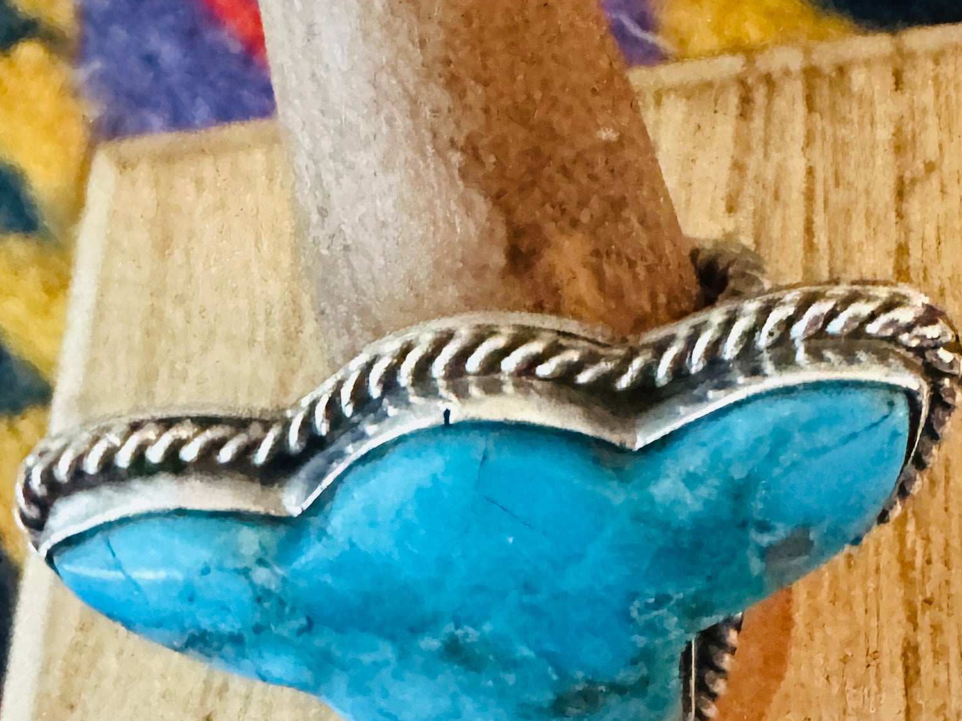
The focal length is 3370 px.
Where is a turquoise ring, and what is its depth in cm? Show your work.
Pixel: (512, 527)
Endpoints: (87, 605), (938, 435)
Apparent size = √((938 − 87)² + (605 − 435)²) = 868 px
Actual size ≈ 4.1 cm
Depth = focal length × actual size ÷ apparent size = 3370 × 4.1 ÷ 868 = 15.9 cm
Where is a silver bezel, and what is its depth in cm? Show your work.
Pixel: (497, 391)
Endpoints: (18, 484), (953, 329)
Apparent size = √((953 − 18)² + (484 − 329)²) = 948 px
Actual size ≈ 4.3 cm
Depth = focal length × actual size ÷ apparent size = 3370 × 4.3 ÷ 948 = 15.3 cm
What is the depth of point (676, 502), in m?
0.154
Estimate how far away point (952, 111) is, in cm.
21.2
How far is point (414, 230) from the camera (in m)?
0.163
